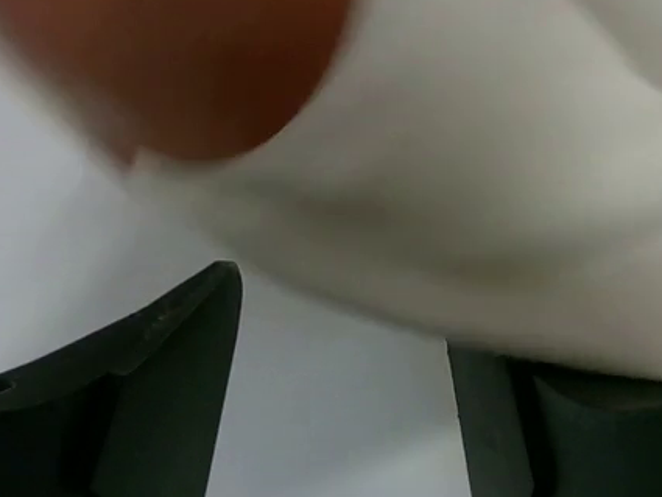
Please report the distance between the lens and point (449, 279). [cm] A rough figure will do. Don't use digits.
seventeen centimetres
Which is nearer in depth, point (421, 83) or point (61, 267)?
point (421, 83)
Which is at less depth: point (405, 351) or the pillow @ (563, 139)?
the pillow @ (563, 139)
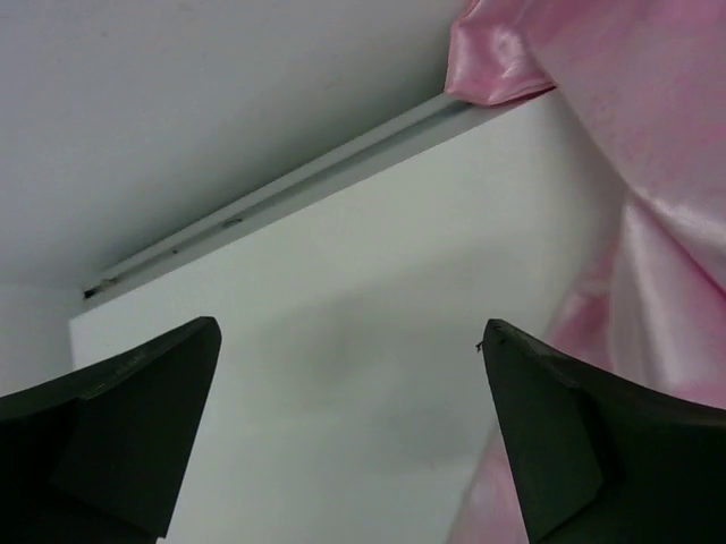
Please report the distance between the lens and the metal rail @ (284, 187). [cm] A rough figure will do. Don't use digits.
thirty-three centimetres
Which is nearer in depth, point (627, 494) or point (193, 248)?
point (627, 494)
Which is at less depth: point (335, 465) or point (695, 172)?
point (695, 172)
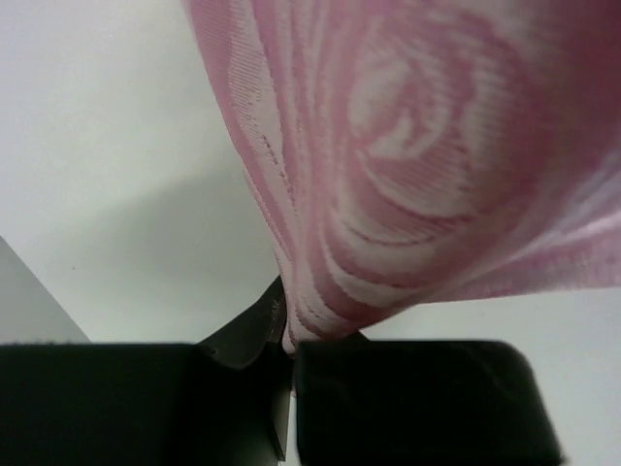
Please report the distance between the lens and point (68, 49). [cm] A rough figure will do. Don't use digits.
fourteen centimetres
Which is nearer in depth, point (241, 274) or point (157, 56)?
point (157, 56)
Which is at less depth: point (76, 307) or point (62, 191)?
point (62, 191)
